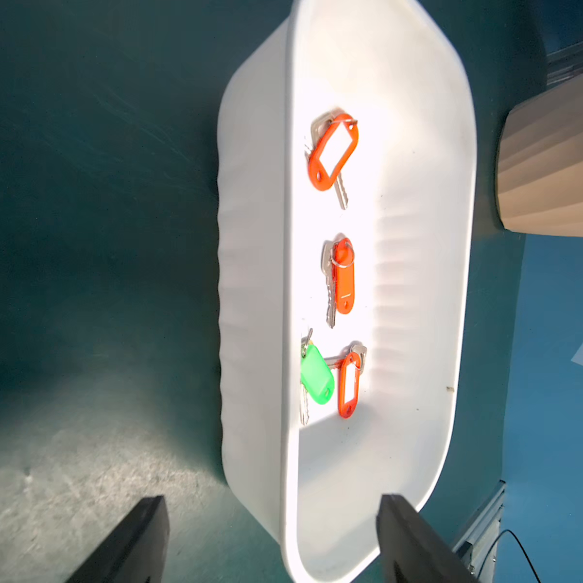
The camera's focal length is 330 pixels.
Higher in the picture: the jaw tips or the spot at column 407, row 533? The jaw tips
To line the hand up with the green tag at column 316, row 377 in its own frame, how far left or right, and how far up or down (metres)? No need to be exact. Right by 0.03 metres, down by 0.04 metres
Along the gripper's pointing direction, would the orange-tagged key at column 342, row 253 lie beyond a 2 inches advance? Yep
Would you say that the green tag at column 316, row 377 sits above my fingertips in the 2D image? Yep
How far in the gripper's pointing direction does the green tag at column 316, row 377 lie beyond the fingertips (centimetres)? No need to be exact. 10 centimetres
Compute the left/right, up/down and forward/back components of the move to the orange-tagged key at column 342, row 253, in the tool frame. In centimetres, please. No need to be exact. Right by 4 centimetres, up by 2 centimetres, forward by 14 centimetres
